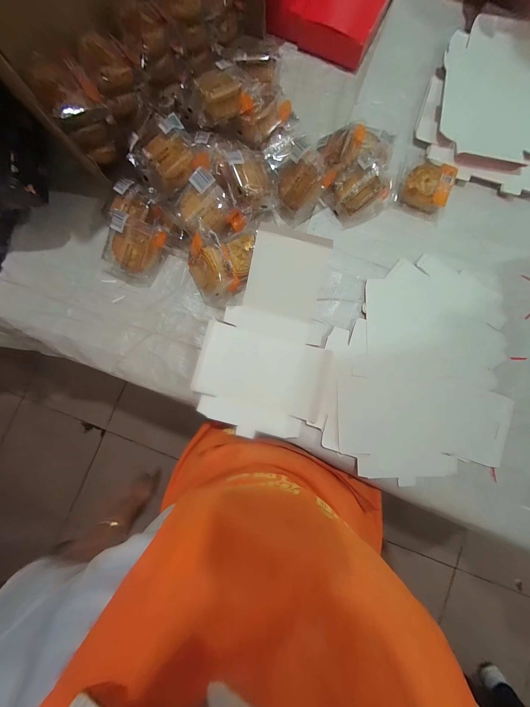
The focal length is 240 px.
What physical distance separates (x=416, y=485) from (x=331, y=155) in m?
0.56

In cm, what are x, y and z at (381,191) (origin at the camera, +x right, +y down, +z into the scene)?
(20.0, -27.6, 41.4)

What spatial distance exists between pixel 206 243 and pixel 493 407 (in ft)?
1.84

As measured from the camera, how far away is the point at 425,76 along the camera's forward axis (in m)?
0.46

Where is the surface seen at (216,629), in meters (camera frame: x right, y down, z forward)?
(-0.027, 0.152, 0.133)

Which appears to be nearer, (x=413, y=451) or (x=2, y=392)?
(x=413, y=451)

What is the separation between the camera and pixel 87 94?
0.35 meters

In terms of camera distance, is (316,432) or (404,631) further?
(316,432)

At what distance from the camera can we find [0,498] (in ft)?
3.63

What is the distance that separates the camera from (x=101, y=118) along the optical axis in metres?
0.39

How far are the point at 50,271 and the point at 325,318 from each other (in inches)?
20.49

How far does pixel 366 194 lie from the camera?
42.0cm

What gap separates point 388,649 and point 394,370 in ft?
1.15

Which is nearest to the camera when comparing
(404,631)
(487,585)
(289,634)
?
(289,634)

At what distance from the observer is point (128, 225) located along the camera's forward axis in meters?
0.40

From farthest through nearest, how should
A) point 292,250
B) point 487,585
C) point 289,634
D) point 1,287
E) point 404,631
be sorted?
point 487,585 → point 1,287 → point 292,250 → point 404,631 → point 289,634

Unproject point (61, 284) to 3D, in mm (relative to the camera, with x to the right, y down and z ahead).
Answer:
(-380, -128, 452)

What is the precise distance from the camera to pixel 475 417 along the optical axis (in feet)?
1.38

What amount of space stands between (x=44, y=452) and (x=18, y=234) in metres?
1.11

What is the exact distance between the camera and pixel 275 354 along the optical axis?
44.7 cm

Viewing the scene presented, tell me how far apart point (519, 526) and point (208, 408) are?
0.55 metres

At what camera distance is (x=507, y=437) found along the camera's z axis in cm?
41.6
